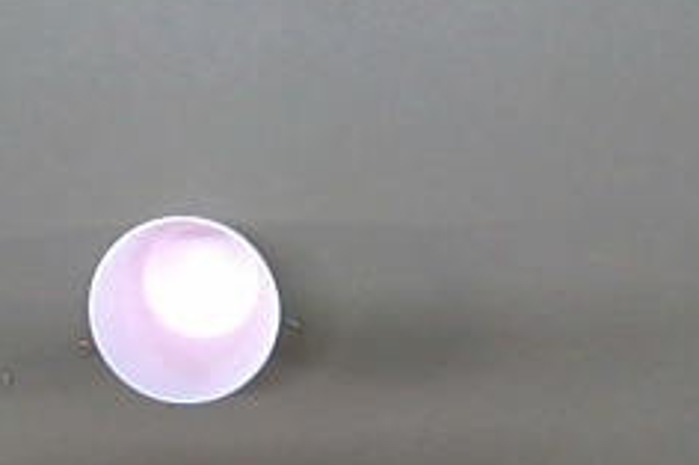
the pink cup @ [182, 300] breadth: 3 inches.
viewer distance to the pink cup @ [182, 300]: 21 inches.
